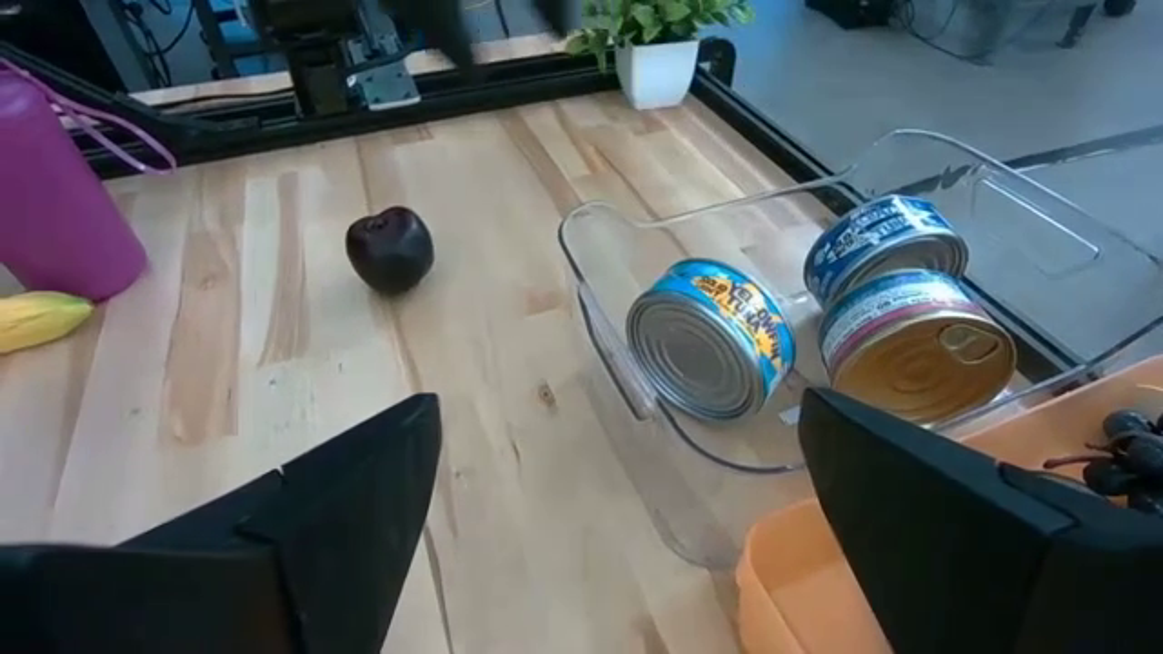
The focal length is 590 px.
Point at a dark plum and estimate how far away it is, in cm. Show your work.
Location: (391, 249)
Edge pixels: (354, 270), (429, 232)
Apparent span = √((429 − 354)² + (270 − 232)²) = 84 px
Physical span ≈ 5.4 cm
Depth = focal length × physical span ÷ apparent span = 590 × 5.4 ÷ 84 = 37.9 cm
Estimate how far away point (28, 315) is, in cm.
36.3
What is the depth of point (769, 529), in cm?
22.6
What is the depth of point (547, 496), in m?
0.30
